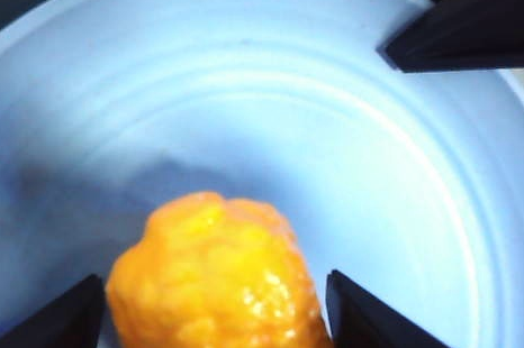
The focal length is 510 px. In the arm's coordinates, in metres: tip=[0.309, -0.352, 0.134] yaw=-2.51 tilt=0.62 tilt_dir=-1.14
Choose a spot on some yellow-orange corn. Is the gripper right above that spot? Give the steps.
Yellow-orange corn: at (225, 327)
Spot straight below the gripper: (220, 287)
Gap right in the picture ≈ -0.002 m
Gap up in the picture ≈ -0.007 m
Picture right, in the arm's axes = (cos(yaw), sin(yaw)) = (cos(-2.51), sin(-2.51)) = (-0.807, -0.590)
Picture up, in the arm's axes = (-sin(yaw), cos(yaw)) = (0.590, -0.807)
Move = gap right · picture right + gap up · picture up = -0.002 · (-0.807, -0.590) + (-0.007) · (0.590, -0.807) = (-0.003, 0.007) m
New position = tip + move = (0.309, -0.352) + (-0.003, 0.007) = (0.306, -0.345) m
Length of the move = √((-0.003)² + 0.007²) = 0.008 m
Lined up (within 0.02 m)? 0.008 < 0.02, so yes
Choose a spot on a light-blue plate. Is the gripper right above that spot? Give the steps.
Light-blue plate: at (298, 97)
Spot straight below the gripper: (220, 287)
Gap right in the picture ≈ 0.025 m
Gap up in the picture ≈ 0.055 m
Picture right, in the arm's axes = (cos(yaw), sin(yaw)) = (cos(-2.51), sin(-2.51)) = (-0.807, -0.590)
Picture up, in the arm's axes = (-sin(yaw), cos(yaw)) = (0.590, -0.807)
Move = gap right · picture right + gap up · picture up = 0.025 · (-0.807, -0.590) + 0.055 · (0.590, -0.807) = (0.012, -0.059) m
New position = tip + move = (0.309, -0.352) + (0.012, -0.059) = (0.321, -0.411) m
Length of the move = √(0.012² + (-0.059)²) = 0.060 m
Lined up (within 0.02 m)? 0.060 ≥ 0.02, so no
